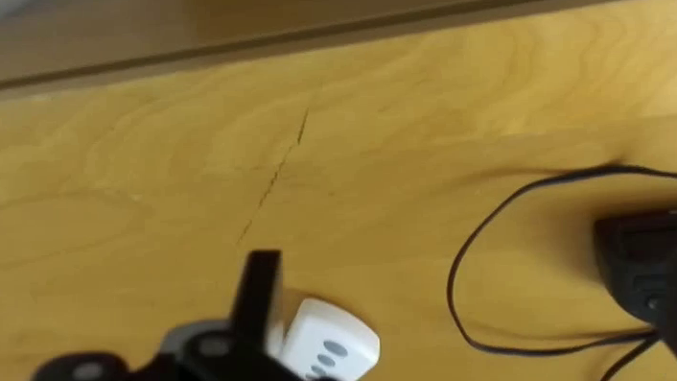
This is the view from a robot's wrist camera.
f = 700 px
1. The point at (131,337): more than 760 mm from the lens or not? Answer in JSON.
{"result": false}
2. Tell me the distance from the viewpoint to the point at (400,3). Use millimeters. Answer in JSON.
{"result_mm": 429}
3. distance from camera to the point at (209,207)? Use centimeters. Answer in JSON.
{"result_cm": 44.8}
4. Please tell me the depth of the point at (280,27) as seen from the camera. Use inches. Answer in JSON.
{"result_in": 17.2}
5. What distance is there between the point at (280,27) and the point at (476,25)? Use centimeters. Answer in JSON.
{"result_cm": 12.9}
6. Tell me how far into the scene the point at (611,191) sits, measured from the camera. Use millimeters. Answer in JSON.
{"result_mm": 405}
